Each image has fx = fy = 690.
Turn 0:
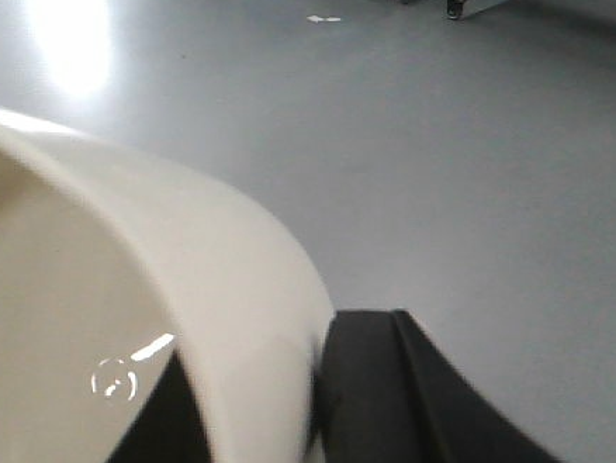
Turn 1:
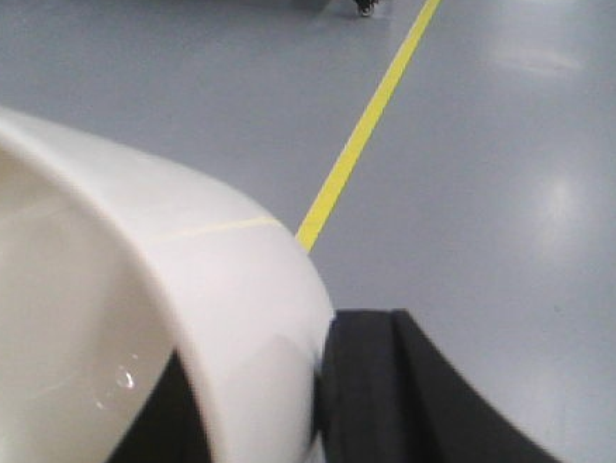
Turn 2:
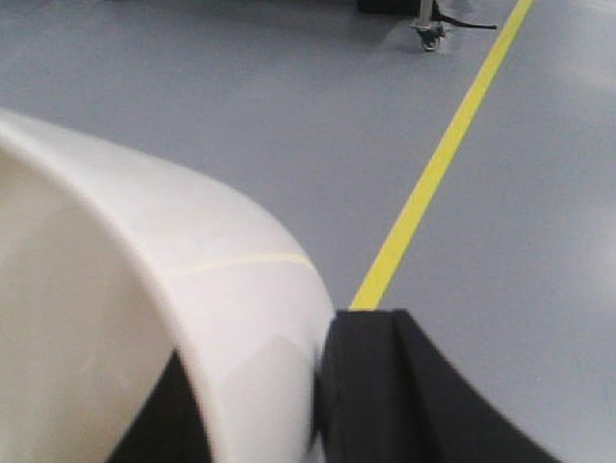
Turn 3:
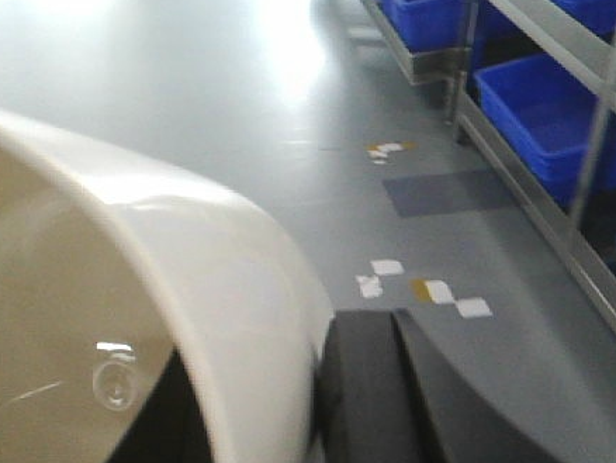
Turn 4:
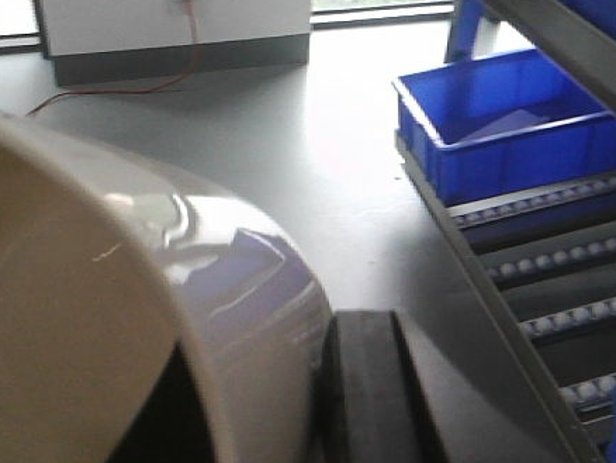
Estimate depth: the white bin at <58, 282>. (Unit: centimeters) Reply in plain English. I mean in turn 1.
The distance between the camera and the white bin at <58, 282> comes out to 18.9 centimetres.
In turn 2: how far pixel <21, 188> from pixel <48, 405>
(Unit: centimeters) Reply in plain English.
From pixel <21, 188> to pixel <48, 405> it is 5.4 centimetres.
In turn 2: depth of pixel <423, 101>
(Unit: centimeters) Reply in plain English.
Pixel <423, 101> sits 222.1 centimetres from the camera.
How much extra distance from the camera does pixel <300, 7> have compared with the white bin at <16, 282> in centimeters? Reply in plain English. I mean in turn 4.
Pixel <300, 7> is more remote from the camera than the white bin at <16, 282> by 237.7 centimetres.
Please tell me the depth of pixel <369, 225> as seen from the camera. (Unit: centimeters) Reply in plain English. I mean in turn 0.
Pixel <369, 225> appears at a camera distance of 180.0 centimetres.
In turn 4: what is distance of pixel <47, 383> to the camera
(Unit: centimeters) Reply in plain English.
Pixel <47, 383> is at a depth of 16.4 centimetres.
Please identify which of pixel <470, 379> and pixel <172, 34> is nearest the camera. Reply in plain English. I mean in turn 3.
Of pixel <172, 34> and pixel <470, 379>, the one nearer the lens is pixel <470, 379>.
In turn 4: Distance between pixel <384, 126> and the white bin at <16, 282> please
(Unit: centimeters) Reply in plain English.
The white bin at <16, 282> lies at a distance from pixel <384, 126> of about 205.9 centimetres.
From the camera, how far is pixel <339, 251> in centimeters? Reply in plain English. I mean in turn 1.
The distance between the lens and pixel <339, 251> is 165.5 centimetres.
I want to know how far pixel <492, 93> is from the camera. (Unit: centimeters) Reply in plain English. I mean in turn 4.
Along the camera's viewing axis, pixel <492, 93> is 189.1 centimetres out.
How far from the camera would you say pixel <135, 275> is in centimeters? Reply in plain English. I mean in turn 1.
From where the picture was taken, pixel <135, 275> is about 15.9 centimetres away.
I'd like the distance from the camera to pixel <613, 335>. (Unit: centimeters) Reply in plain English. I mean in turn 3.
Pixel <613, 335> has a depth from the camera of 147.9 centimetres.
